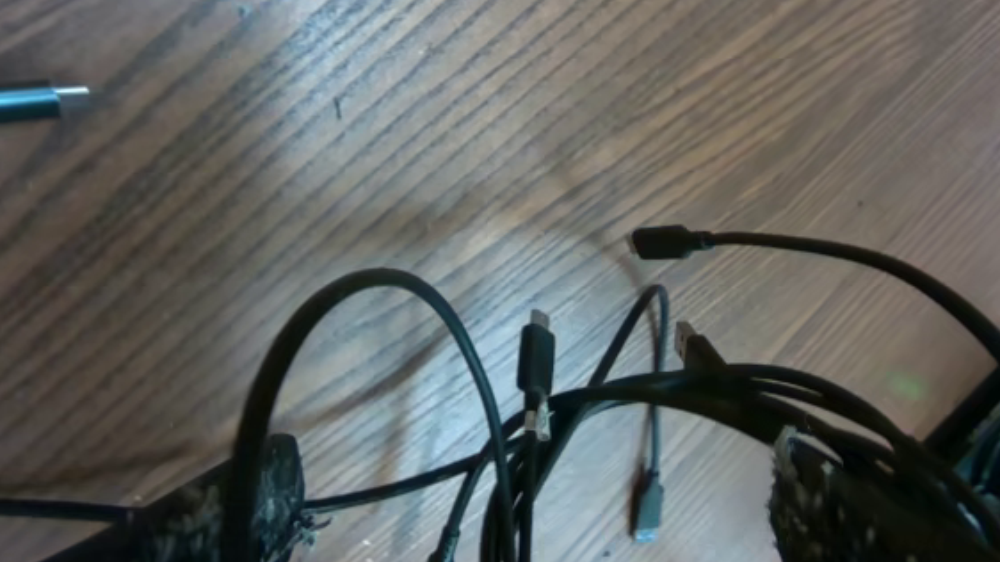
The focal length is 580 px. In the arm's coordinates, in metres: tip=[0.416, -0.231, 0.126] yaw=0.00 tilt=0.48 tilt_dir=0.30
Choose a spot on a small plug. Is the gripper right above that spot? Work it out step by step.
Small plug: at (648, 489)
Where the gripper would land: (380, 255)
Offset right in the image ≈ 0.129 m
Offset up in the image ≈ -0.149 m
Image right, in the arm's axes = (cos(yaw), sin(yaw)) = (cos(0.00), sin(0.00)) = (1.000, 0.000)
Image up, in the arm's axes = (-sin(yaw), cos(yaw)) = (0.000, 1.000)
Move = offset right × image right + offset up × image up = 0.129 × (1.000, 0.000) + (-0.149) × (0.000, 1.000) = (0.129, -0.149) m
Target = tip + move = (0.416, -0.231) + (0.129, -0.149) = (0.545, -0.380) m
Distance to move = √(0.129² + (-0.149)²) = 0.197 m
Lined up (within 0.02 m)? 0.197 ≥ 0.02, so no
